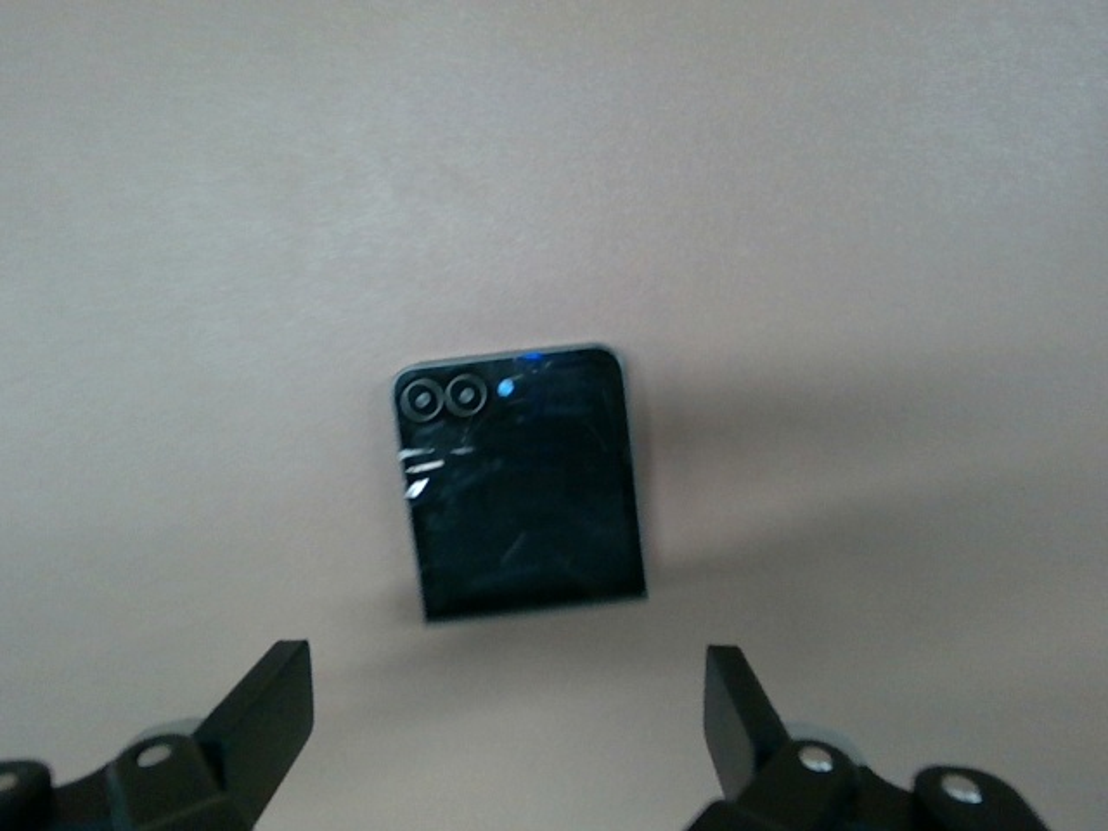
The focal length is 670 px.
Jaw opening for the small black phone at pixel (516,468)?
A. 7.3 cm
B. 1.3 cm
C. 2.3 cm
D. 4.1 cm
A. 7.3 cm

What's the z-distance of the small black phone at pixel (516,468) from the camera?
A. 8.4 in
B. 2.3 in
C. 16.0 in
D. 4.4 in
A. 8.4 in

